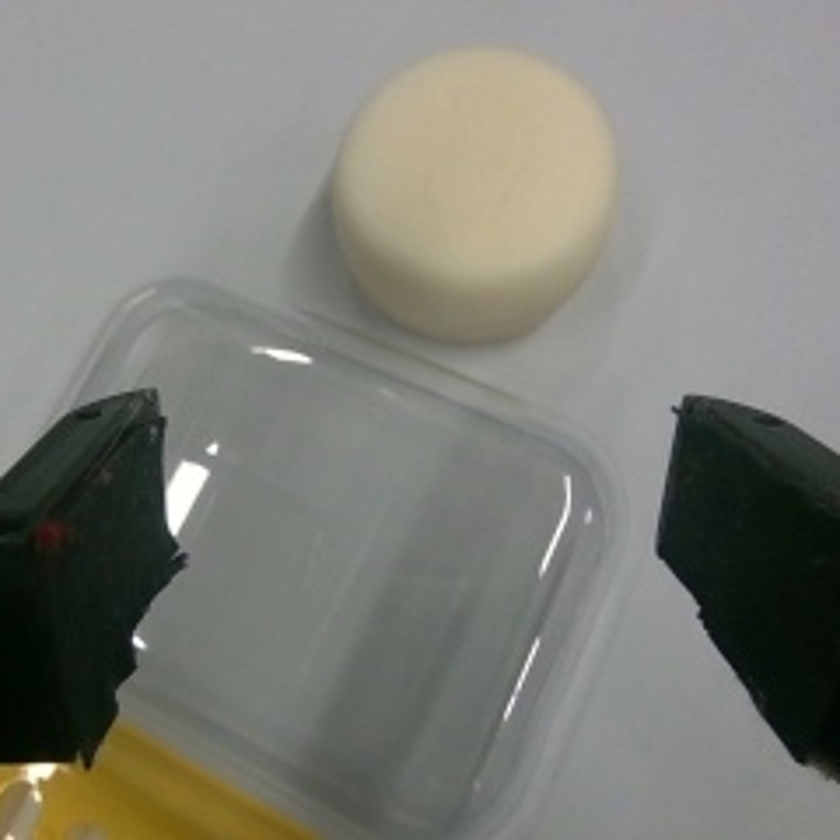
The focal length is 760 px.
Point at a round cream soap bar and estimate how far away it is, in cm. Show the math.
Location: (474, 183)
Edges: (474, 50), (474, 341)
Apparent size = 341 - 50 = 291 px
Actual size ~ 6.7 cm
Distance = focal length * actual size / apparent size = 760 * 6.7 / 291 = 17.5 cm
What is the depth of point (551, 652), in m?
0.173
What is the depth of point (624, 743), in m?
0.166
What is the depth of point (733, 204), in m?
0.199
